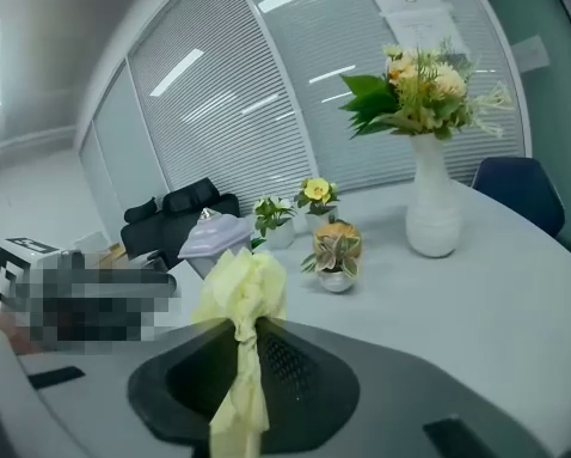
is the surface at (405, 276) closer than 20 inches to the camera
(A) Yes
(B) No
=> A
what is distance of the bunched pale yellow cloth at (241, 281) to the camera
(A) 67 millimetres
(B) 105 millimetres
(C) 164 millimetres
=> B
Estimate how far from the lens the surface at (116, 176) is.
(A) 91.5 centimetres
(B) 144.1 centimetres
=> B
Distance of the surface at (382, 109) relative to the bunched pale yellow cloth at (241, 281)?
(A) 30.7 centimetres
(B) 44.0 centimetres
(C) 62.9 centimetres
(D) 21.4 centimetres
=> A
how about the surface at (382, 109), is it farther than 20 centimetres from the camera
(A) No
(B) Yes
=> B
